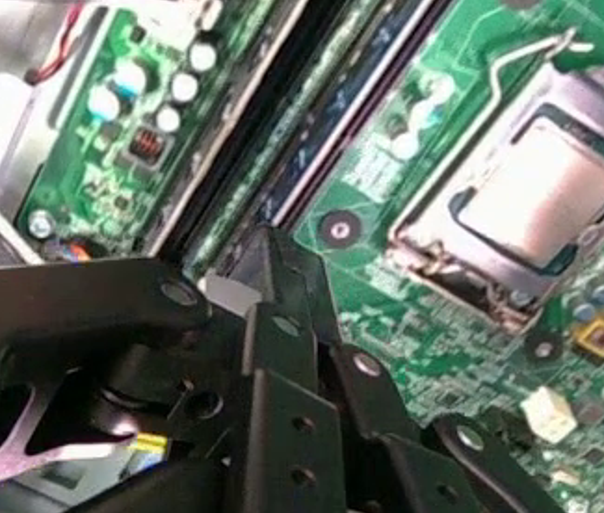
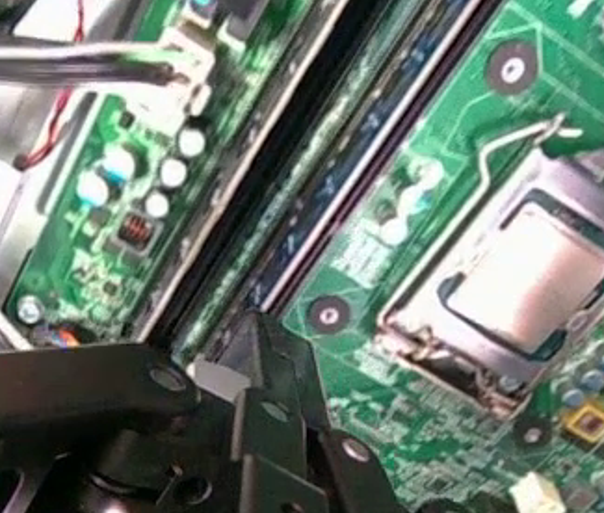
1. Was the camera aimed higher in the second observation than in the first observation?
Yes.
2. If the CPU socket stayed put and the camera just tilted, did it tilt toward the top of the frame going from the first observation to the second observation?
Yes.
